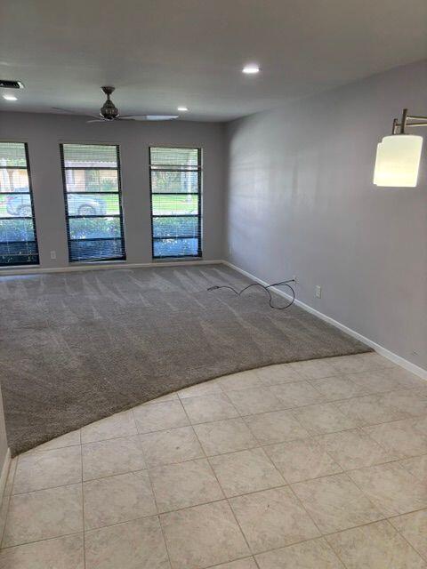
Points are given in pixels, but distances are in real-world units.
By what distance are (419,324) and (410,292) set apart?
0.87ft

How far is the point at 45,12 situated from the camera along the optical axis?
2.11 m

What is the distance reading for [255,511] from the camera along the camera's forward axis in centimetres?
188

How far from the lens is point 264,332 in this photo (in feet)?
13.2

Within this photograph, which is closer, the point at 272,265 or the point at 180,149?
the point at 272,265

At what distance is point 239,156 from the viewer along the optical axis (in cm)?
628

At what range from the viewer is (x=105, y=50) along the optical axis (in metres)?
2.73

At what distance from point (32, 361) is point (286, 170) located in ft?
11.8

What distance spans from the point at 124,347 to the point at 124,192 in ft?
12.0

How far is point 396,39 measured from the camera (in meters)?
2.47

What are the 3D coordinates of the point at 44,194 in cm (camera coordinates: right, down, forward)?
(-264, -142, 619)

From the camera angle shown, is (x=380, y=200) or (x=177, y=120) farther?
(x=177, y=120)

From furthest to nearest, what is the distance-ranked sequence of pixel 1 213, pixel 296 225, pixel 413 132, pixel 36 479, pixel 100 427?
1. pixel 1 213
2. pixel 296 225
3. pixel 413 132
4. pixel 100 427
5. pixel 36 479

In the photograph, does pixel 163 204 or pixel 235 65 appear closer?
pixel 235 65

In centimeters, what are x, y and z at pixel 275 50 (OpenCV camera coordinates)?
(42, -160, 270)

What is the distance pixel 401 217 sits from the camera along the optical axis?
3.23 m

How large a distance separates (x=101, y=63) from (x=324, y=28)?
1.71 metres

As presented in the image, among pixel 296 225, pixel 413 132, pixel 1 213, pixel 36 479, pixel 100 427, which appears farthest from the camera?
pixel 1 213

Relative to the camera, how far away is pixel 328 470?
2145mm

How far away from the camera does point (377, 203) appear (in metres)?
3.49

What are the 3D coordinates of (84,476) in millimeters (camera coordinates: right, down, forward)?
(-683, 1018, 2096)

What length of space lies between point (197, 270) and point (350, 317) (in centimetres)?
326

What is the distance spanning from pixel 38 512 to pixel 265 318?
9.93 feet
